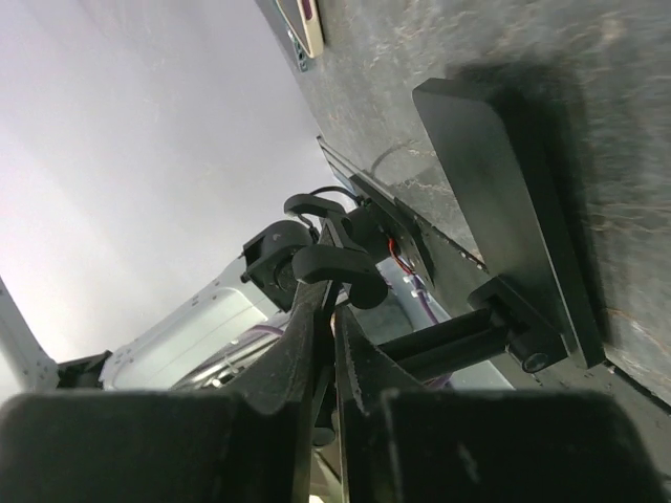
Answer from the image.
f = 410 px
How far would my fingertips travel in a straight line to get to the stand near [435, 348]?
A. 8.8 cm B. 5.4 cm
B. 5.4 cm
